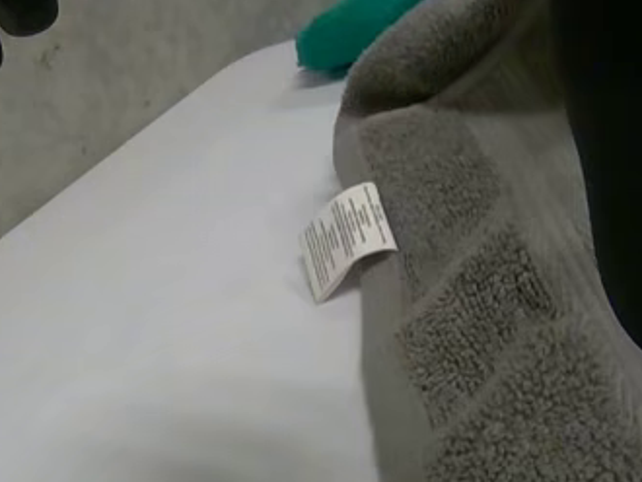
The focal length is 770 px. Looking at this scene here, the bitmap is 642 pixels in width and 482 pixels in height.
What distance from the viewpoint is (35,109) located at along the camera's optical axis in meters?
0.664

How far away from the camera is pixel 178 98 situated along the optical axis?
31.05 inches

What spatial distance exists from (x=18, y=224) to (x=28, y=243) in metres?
0.083

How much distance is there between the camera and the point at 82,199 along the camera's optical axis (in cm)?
61.7

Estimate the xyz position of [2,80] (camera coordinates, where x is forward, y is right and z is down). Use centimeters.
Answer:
(63.7, -27.4, -13.8)

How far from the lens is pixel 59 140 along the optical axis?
2.244ft

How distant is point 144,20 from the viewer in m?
0.750

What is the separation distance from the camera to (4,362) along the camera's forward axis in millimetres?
406

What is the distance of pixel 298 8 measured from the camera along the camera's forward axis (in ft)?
3.081

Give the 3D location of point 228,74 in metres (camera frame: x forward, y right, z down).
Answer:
(0.790, -0.097, -0.172)

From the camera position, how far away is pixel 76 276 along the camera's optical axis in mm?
474
